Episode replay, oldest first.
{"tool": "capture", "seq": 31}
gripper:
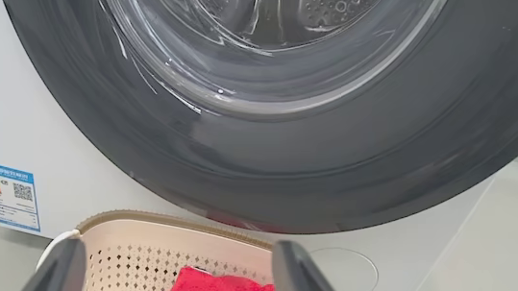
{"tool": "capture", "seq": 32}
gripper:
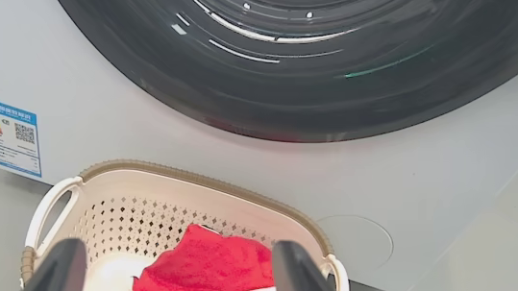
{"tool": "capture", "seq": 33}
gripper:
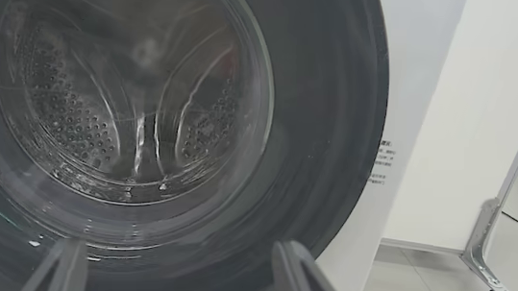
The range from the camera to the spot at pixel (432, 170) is 112.9 cm.
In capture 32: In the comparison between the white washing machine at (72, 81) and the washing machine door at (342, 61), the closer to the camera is the washing machine door.
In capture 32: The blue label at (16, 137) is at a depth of 54.1 cm.
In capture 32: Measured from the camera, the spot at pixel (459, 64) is 38.8 cm away.
